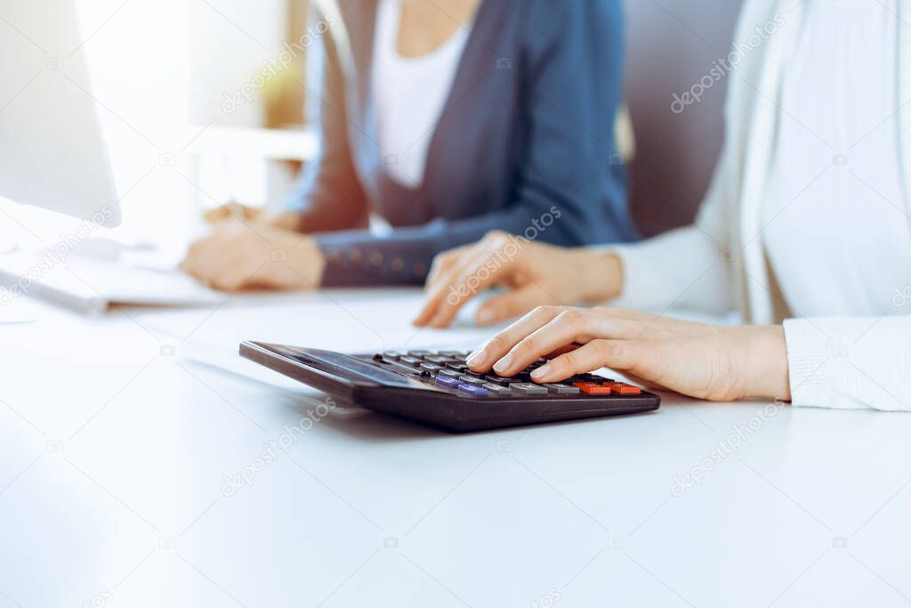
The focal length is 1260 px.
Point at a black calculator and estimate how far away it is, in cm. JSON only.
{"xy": [448, 389], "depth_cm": 60.6}
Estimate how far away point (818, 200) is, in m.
0.836
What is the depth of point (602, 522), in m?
0.512
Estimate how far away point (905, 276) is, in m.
0.786
